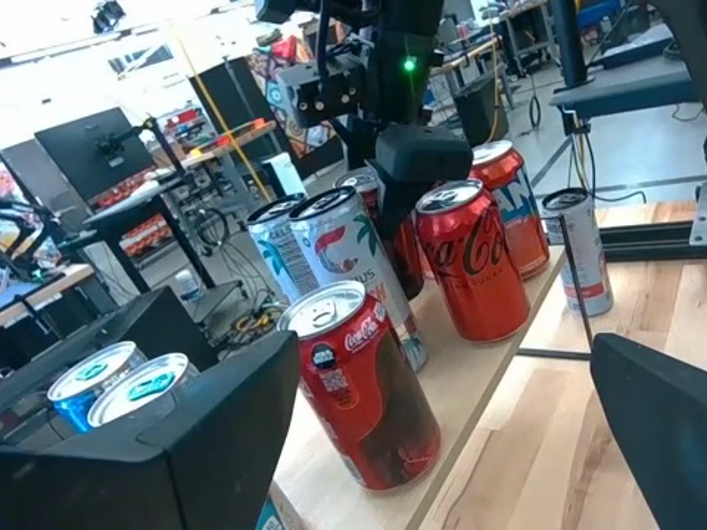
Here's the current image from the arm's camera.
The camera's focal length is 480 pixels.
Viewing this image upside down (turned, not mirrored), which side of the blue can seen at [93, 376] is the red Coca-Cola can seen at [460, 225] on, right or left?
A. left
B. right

A. left

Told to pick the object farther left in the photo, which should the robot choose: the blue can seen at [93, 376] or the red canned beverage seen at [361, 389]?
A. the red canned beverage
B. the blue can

B. the blue can

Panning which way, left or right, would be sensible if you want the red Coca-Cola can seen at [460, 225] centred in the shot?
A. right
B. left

A. right

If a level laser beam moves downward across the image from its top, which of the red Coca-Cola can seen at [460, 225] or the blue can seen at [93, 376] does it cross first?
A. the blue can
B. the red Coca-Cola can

B. the red Coca-Cola can

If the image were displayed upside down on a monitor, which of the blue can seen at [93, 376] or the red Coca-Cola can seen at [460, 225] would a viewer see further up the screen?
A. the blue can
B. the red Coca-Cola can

A. the blue can

